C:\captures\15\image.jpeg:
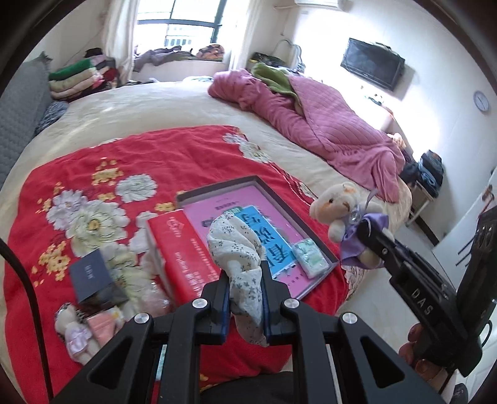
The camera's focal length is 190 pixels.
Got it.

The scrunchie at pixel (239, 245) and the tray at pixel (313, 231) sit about 33.0 cm from each other.
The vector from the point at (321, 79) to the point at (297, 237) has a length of 265.9 cm.
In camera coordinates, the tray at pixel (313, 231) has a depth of 40.0 cm.
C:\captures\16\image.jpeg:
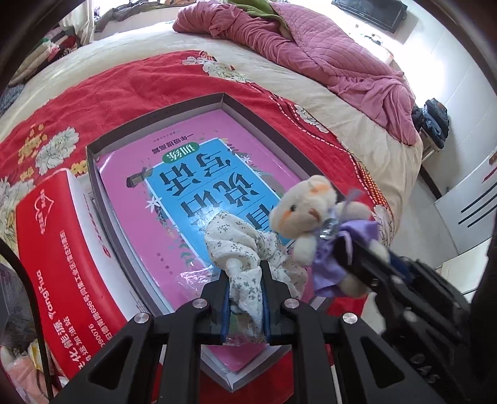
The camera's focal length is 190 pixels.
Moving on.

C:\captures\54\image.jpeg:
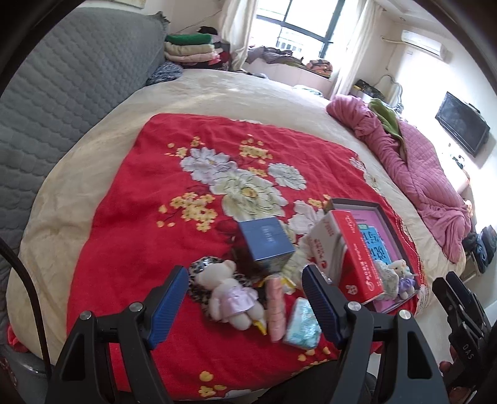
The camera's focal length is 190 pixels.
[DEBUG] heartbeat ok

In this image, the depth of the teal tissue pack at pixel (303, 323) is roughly 24.4 cm.
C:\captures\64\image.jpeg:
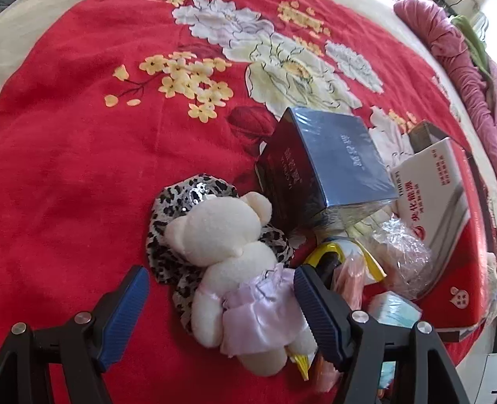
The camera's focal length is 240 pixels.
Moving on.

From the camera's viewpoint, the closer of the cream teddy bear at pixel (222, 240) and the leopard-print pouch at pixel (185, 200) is the cream teddy bear.
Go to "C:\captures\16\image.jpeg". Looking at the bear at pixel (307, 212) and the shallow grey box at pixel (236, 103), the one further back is the shallow grey box.
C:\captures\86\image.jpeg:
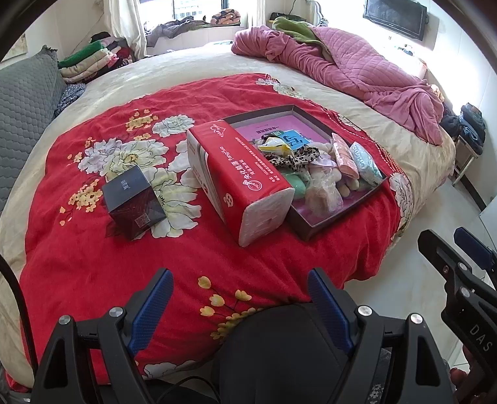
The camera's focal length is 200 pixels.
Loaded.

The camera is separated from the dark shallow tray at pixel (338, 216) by 27.9 cm.
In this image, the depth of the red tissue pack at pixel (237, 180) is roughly 22.4 cm.
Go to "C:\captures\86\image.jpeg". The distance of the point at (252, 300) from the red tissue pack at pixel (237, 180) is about 14.6 cm.
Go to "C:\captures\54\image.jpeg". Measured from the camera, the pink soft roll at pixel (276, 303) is 23.6 cm away.
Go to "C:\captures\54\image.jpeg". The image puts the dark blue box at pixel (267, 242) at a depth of 28.9 cm.
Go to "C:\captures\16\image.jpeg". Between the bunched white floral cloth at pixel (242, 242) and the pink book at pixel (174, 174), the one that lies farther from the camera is the pink book.
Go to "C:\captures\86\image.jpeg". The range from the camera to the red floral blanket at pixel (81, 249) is 23.8 cm.
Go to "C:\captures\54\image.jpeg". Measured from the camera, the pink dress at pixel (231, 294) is 23.4 cm away.
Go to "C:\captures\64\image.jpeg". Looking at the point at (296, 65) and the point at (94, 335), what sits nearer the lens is the point at (94, 335).
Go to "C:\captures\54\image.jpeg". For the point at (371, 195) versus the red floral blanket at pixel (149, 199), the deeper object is the point at (371, 195).
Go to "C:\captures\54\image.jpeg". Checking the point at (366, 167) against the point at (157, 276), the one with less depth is the point at (157, 276).
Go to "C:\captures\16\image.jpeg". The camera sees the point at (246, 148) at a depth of 24.6 cm.
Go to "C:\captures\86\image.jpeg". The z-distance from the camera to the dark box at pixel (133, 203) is 24.5 cm.
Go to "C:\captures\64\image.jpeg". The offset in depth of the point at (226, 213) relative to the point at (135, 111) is -4.2 cm.
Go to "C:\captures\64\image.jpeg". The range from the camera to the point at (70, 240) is 12.6 cm.
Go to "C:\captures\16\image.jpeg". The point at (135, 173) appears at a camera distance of 19.2 cm.
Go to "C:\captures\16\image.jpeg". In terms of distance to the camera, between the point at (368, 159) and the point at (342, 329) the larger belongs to the point at (368, 159).
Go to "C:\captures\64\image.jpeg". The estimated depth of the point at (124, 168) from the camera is 15.2 cm.
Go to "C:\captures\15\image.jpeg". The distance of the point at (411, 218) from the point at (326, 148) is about 164.4 cm.
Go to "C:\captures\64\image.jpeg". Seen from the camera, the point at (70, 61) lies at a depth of 15.6 cm.
